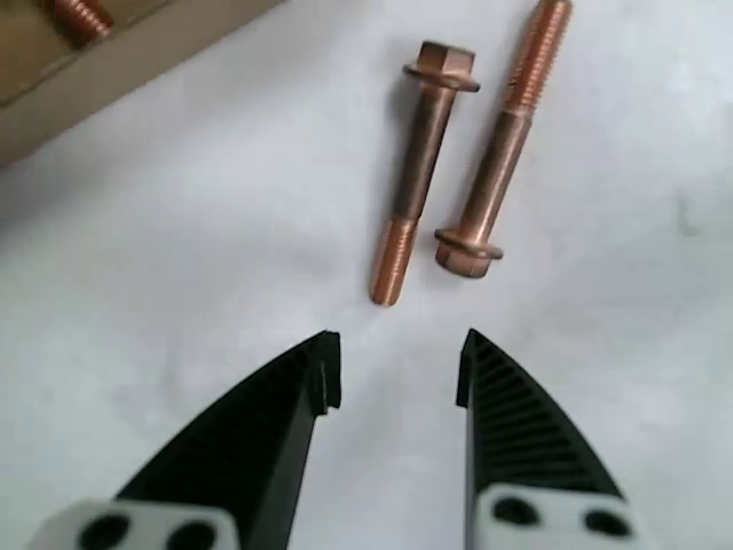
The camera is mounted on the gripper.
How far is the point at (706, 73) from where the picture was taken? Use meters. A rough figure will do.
0.15 m
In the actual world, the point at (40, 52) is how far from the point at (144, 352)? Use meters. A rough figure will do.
0.10 m
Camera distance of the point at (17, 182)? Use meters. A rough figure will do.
0.16 m
